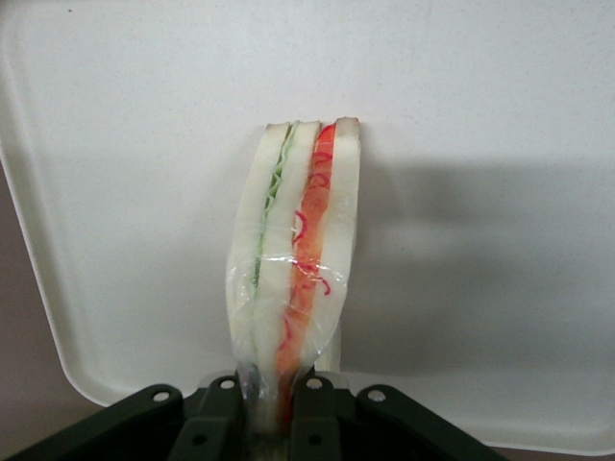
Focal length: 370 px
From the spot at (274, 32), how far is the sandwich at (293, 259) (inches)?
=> about 4.5 inches
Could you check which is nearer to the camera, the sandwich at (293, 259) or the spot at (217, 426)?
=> the spot at (217, 426)
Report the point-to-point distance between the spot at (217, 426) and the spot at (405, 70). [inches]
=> about 6.6 inches
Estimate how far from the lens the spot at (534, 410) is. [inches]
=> about 9.2 inches
